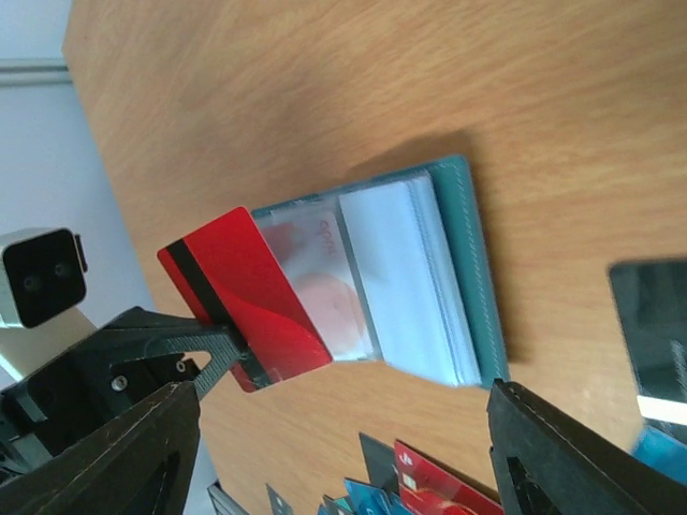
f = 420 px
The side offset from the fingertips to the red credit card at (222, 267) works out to 6cm left.
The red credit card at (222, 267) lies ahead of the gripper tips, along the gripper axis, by 10cm.
